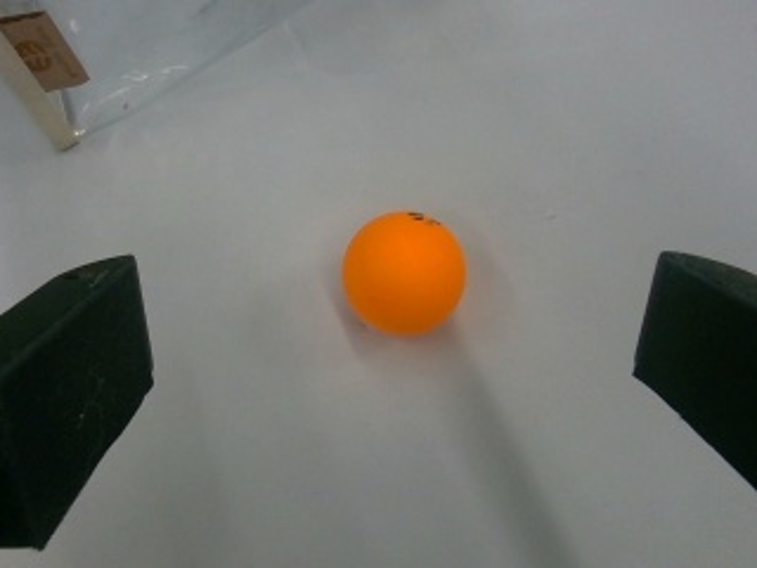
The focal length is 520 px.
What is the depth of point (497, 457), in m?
0.165
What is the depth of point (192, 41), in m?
0.240
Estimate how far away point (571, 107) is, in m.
0.209
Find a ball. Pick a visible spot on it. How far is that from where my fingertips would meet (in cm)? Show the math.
Where the fingertips would meet: at (396, 313), depth ≈ 11.2 cm
Ball: at (405, 273), depth ≈ 15.2 cm
Ahead = object depth - fingertip depth = 15.2 - 11.2 = 4.0 cm
Right of the fingertips ≈ 0.6 cm
Down from the fingertips ≈ -1.0 cm
Straight-line distance = √(ahead² + right² + down²) = √(4.0² + 0.6² + (-1.0)²) = 4.2 cm
